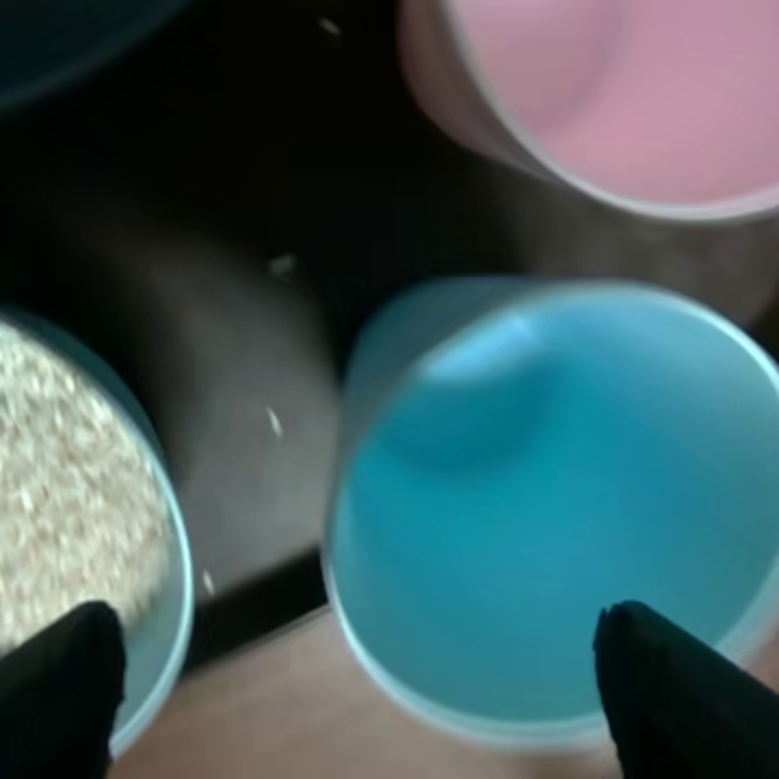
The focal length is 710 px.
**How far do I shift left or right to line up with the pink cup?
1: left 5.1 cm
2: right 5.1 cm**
2

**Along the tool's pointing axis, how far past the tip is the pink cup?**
3.2 cm

